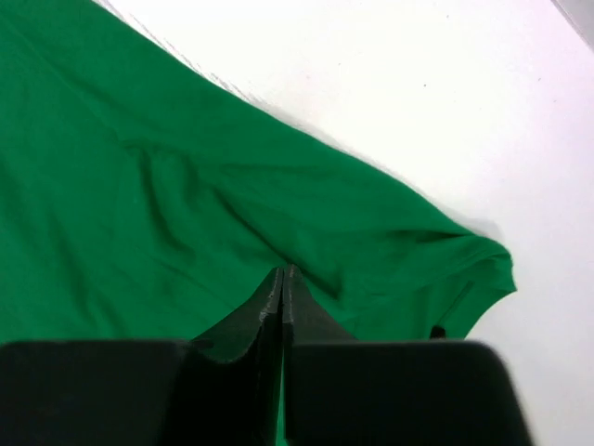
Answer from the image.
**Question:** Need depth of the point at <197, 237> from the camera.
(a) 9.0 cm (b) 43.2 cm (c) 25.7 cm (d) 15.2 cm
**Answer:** c

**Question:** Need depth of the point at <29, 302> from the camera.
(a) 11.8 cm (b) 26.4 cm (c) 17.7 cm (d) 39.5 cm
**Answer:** b

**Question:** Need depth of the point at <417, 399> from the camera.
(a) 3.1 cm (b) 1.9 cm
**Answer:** a

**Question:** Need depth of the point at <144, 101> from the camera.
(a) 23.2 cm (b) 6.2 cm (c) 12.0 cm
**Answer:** a

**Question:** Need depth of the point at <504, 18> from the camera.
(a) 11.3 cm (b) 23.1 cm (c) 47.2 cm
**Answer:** b

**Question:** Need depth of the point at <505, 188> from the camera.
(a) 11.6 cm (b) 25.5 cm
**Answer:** b

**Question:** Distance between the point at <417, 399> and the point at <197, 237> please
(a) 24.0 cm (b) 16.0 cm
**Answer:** a

